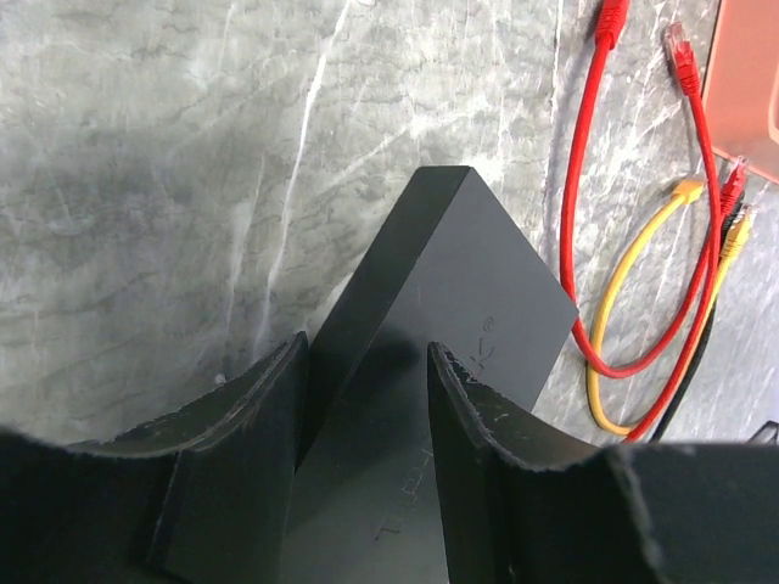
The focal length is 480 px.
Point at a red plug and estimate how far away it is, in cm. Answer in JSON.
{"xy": [679, 48], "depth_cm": 26.7}
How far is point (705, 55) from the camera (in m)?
0.31
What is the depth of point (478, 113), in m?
0.18
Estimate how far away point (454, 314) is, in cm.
15.8
